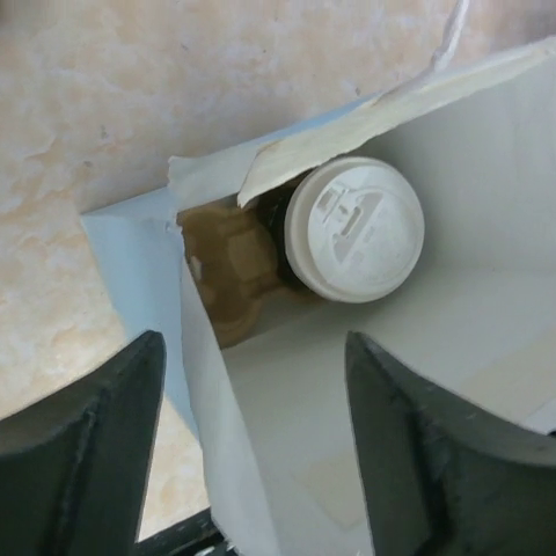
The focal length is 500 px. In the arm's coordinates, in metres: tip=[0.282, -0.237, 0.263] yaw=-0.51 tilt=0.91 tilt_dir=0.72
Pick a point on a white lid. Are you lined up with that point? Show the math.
White lid: at (352, 228)
Going straight down, the gripper lands at: (123, 293)
Error right in the image: about 0.113 m
Error up in the image: about 0.044 m
Image right, in the arm's axes = (cos(yaw), sin(yaw)) = (cos(-0.51), sin(-0.51)) = (0.873, -0.488)
Image up, in the arm's axes = (-sin(yaw), cos(yaw)) = (0.488, 0.873)
Move = error right * image right + error up * image up = 0.113 * (0.873, -0.488) + 0.044 * (0.488, 0.873) = (0.120, -0.017) m
New position = tip + move = (0.282, -0.237) + (0.120, -0.017) = (0.402, -0.254) m
Length of the move = sqrt(0.120^2 + (-0.017)^2) = 0.121 m
Lined up (within 0.02 m)? 0.121 >= 0.02, so no
